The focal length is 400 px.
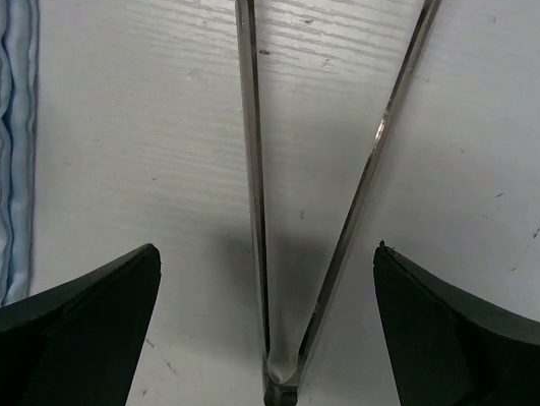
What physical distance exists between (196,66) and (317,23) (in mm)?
55

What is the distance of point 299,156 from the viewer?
0.180m

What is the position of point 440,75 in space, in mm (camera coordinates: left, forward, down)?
(-71, 163, -53)

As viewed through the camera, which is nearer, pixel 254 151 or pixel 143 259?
pixel 143 259

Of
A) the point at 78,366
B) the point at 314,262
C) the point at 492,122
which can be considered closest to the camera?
the point at 78,366

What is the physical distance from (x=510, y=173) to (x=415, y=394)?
0.372 feet

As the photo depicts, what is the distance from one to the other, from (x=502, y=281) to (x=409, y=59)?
4.37 inches

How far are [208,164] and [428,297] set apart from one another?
12.1cm

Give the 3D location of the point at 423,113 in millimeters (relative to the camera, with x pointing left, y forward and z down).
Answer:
(-65, 168, -38)

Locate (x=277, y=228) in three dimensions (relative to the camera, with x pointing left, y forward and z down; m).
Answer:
(-0.003, 0.191, 0.012)

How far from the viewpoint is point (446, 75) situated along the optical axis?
163 millimetres

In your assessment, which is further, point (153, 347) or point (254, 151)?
point (153, 347)

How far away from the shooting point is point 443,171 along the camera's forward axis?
0.567 feet

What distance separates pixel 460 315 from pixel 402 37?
12.2 cm

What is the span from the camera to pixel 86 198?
0.200 metres

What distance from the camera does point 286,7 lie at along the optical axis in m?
0.165

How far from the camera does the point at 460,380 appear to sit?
0.077 metres

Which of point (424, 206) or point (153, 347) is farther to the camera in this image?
point (153, 347)

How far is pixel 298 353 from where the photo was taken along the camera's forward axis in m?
0.207

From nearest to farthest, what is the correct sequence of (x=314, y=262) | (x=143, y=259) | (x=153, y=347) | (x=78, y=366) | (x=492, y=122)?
(x=78, y=366)
(x=143, y=259)
(x=492, y=122)
(x=314, y=262)
(x=153, y=347)

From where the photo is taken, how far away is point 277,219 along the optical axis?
18.9 cm

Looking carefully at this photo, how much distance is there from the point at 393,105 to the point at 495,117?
0.142 feet

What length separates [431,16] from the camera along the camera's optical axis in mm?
158
